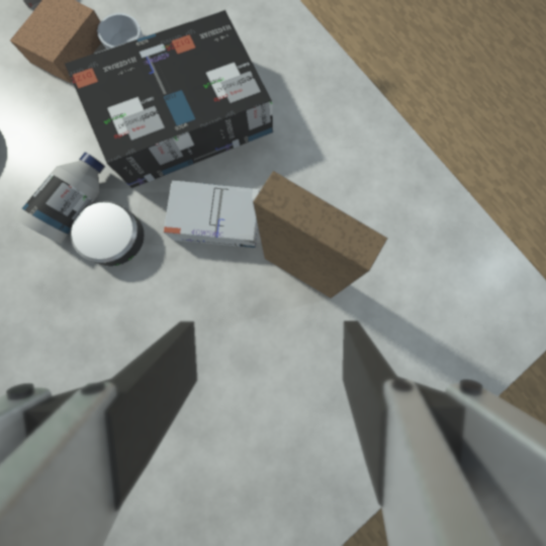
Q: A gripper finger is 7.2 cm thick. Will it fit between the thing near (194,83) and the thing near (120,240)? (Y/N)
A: N
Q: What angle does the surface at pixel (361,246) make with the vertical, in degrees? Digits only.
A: 90
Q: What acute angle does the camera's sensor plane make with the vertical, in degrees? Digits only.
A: 80
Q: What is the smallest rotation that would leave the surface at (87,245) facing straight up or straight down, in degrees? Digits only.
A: 0
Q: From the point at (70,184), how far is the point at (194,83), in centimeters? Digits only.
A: 20.9
